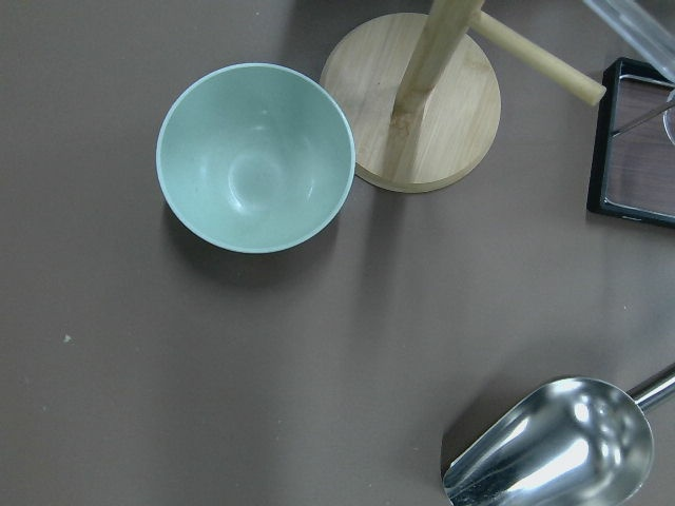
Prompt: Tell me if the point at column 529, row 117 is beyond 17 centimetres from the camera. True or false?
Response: true

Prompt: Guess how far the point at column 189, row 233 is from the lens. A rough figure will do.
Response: around 38 centimetres

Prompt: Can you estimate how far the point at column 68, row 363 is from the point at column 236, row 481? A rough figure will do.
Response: around 15 centimetres

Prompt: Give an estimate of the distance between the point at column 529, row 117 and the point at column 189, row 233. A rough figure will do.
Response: around 30 centimetres

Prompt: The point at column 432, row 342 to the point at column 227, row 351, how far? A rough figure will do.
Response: around 16 centimetres

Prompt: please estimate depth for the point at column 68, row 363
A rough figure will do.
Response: around 36 centimetres

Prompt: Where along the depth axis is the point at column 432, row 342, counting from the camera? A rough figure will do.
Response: around 39 centimetres

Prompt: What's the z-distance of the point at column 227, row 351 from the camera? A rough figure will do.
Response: around 37 centimetres

